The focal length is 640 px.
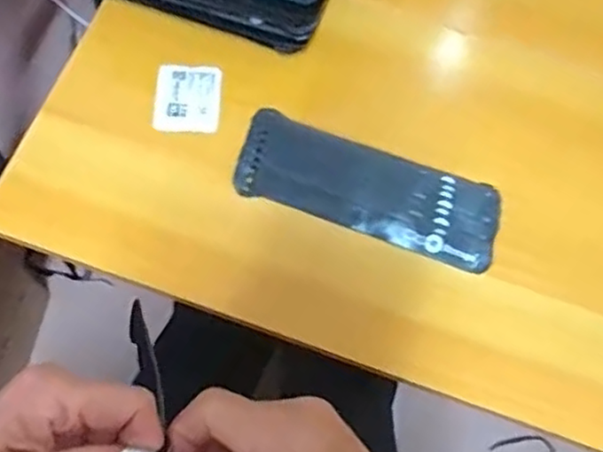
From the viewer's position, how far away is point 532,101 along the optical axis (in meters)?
0.544

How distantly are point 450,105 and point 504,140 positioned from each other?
5.4 centimetres

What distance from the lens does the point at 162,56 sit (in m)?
0.530

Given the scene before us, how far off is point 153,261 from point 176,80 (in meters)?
0.150

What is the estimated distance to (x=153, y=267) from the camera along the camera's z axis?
0.475m

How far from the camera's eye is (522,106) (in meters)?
0.544

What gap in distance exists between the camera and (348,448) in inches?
9.53

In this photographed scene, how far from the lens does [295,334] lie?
0.469m

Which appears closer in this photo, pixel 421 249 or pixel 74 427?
pixel 74 427

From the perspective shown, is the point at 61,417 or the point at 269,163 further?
the point at 269,163

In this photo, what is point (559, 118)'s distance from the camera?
536 millimetres

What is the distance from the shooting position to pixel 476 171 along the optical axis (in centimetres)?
53.7

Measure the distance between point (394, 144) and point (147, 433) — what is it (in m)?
0.365

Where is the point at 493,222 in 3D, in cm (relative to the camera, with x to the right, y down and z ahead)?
(14.4, -0.2, 48.6)

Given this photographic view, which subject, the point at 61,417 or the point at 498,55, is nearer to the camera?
the point at 61,417

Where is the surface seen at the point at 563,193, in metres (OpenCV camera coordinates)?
(0.209, -0.025, 0.515)

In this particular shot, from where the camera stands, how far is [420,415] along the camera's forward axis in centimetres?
91.1

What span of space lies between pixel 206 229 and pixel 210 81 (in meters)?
0.126

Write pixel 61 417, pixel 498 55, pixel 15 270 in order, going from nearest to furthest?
pixel 61 417 < pixel 498 55 < pixel 15 270

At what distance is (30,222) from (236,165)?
0.514 feet

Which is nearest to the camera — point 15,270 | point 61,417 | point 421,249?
point 61,417

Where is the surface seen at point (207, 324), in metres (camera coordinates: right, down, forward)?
(-0.082, 0.086, 0.555)

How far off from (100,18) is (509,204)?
0.363m
